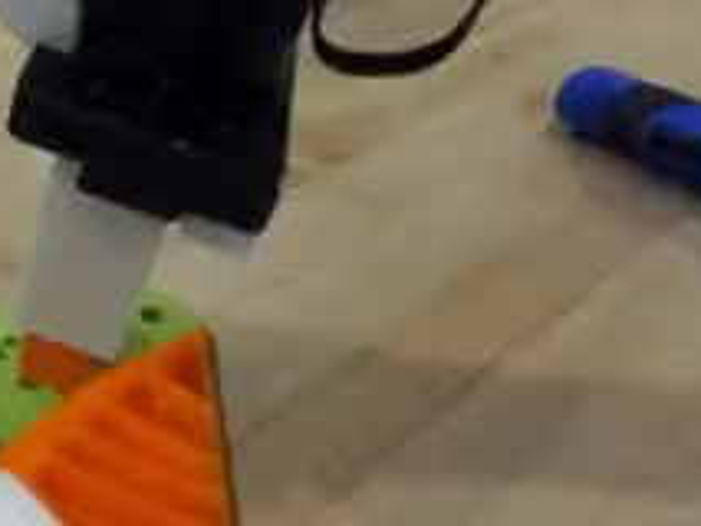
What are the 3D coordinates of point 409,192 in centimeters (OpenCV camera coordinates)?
(2.7, -3.3, 58.3)

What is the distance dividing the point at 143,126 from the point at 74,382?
0.09 metres

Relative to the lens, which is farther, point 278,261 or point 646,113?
point 646,113

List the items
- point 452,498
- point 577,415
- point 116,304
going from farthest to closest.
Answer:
1. point 577,415
2. point 452,498
3. point 116,304

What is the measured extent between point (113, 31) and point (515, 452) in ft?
0.77

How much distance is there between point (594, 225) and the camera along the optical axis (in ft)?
1.94

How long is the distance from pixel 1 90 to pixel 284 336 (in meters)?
0.22

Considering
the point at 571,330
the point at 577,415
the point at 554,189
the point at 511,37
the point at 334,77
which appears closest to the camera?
the point at 577,415

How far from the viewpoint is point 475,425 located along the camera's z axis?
17.58 inches

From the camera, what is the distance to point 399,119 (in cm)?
64.5

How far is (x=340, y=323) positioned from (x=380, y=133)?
17.1 centimetres

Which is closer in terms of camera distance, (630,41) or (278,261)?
(278,261)

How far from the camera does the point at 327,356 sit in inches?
18.21

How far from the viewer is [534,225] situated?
1.900 feet

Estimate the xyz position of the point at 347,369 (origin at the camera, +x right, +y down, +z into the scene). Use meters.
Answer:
(-0.002, 0.041, 0.459)

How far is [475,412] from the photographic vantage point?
0.45 m

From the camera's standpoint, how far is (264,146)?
0.29 metres

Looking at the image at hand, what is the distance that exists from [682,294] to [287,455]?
0.745 ft

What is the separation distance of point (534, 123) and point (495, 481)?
0.970ft

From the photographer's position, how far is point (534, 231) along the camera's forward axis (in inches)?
22.57

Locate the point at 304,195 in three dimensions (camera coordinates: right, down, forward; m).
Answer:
(-0.022, -0.031, 0.561)

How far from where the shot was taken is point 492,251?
552 millimetres

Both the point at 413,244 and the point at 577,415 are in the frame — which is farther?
the point at 413,244
